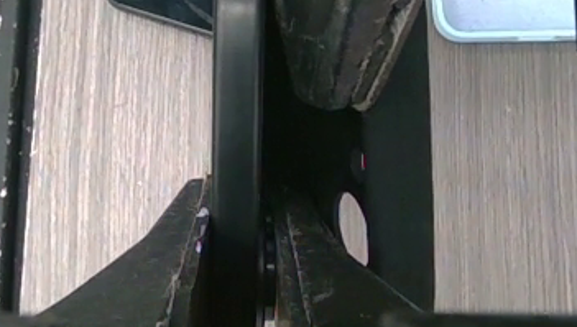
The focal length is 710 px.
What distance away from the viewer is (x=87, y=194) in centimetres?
36.7

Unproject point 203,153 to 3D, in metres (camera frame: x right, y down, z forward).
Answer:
(-0.045, -0.005, 0.371)

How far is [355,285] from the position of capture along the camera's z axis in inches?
3.61

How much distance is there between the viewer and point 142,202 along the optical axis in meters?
0.368

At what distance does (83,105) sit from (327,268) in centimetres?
29.8

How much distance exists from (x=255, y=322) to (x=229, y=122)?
0.108 feet

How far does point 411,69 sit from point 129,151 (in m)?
0.270

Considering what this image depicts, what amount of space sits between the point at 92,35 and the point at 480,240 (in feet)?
0.758

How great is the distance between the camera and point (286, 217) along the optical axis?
121 mm

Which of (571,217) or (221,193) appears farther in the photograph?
(571,217)

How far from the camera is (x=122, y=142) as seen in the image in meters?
0.370

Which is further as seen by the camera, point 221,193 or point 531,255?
point 531,255

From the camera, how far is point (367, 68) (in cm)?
10.0

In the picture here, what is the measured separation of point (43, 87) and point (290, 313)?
1.033ft

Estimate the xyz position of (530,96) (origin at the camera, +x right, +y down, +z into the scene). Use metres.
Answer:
(0.128, -0.036, 0.382)

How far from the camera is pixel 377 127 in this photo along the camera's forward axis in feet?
0.390

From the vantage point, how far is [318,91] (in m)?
0.107

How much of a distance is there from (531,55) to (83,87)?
24.0 centimetres

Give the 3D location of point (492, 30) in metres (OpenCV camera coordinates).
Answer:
(0.108, -0.071, 0.379)

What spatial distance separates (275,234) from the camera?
12.1cm
